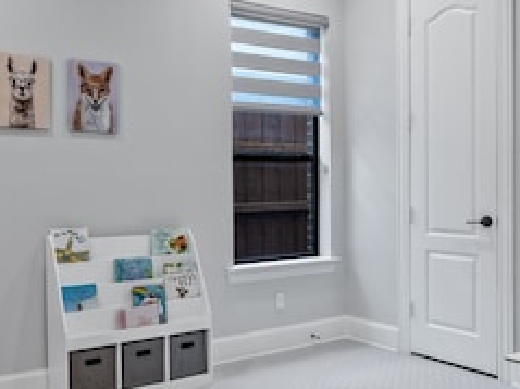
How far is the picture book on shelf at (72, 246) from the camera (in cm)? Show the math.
Edges: (49, 244), (91, 244)
True size ≈ 20.9 cm
Size in the image = 91 - 49 = 42 px
Focal length ≈ 620 px
Distance from the camera = focal length × true size / size in the image = 620 × 20.9 / 42 = 308.5 cm
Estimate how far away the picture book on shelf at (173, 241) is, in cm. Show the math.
Edges: (150, 243), (191, 241)
True size ≈ 22.6 cm
Size in the image = √((191 - 150)² + (243 - 241)²) = 41 px
Distance from the camera = focal length × true size / size in the image = 620 × 22.6 / 41 = 341.8 cm
